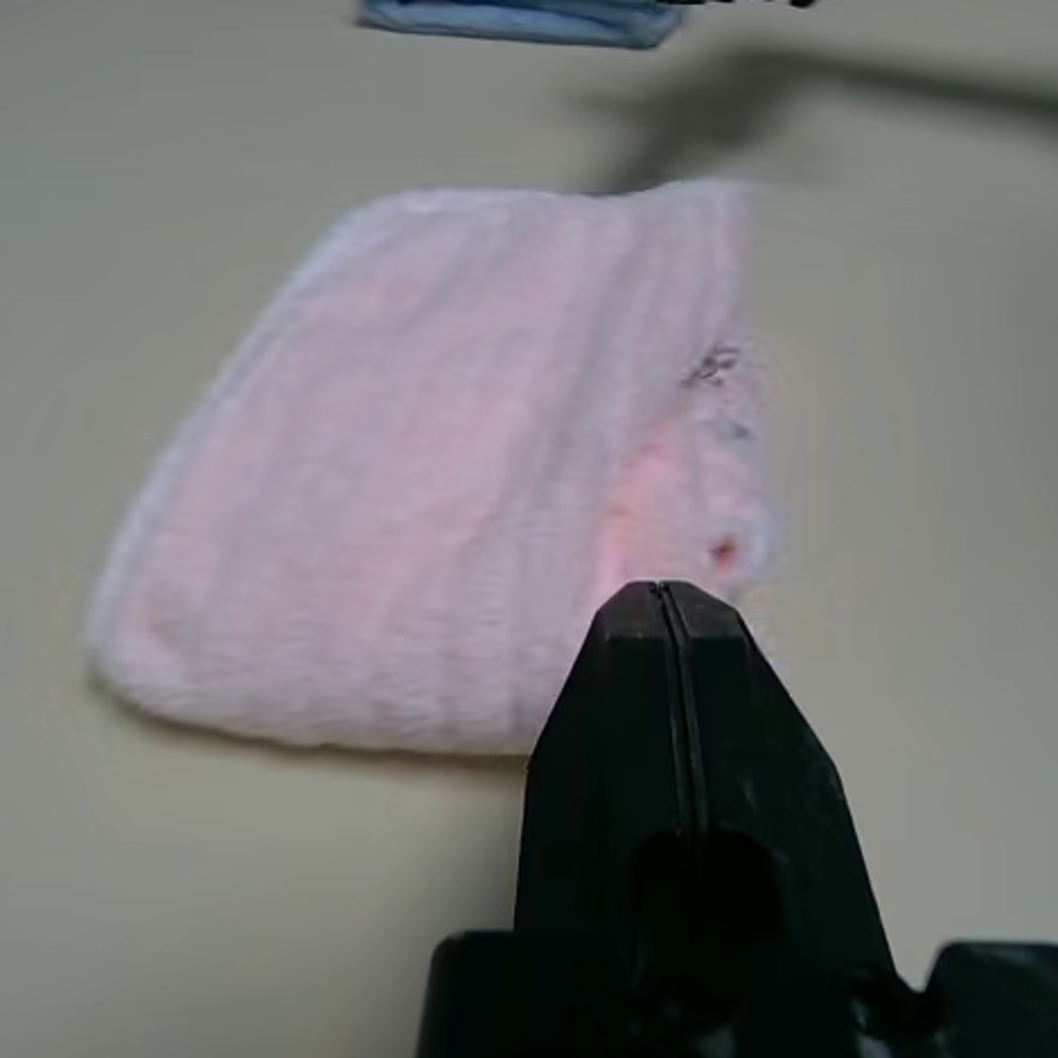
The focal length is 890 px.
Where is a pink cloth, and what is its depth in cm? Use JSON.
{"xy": [486, 416], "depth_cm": 20.7}
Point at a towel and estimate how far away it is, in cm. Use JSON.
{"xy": [601, 10], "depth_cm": 45.0}
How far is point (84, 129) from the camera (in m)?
0.39
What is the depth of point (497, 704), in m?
0.17
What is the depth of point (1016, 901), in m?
0.16
